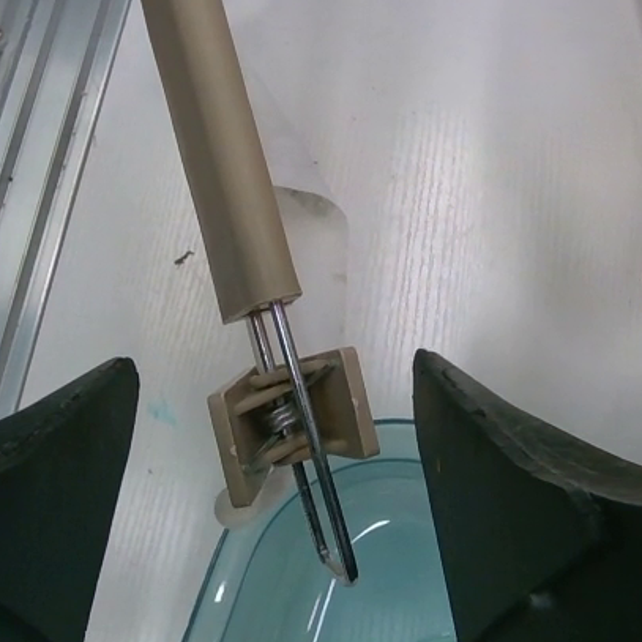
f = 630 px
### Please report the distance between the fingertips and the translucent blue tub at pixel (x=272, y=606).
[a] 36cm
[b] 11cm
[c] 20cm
c

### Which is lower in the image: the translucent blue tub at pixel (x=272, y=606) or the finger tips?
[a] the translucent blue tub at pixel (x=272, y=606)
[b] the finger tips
a

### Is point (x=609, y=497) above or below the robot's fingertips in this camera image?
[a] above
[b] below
b

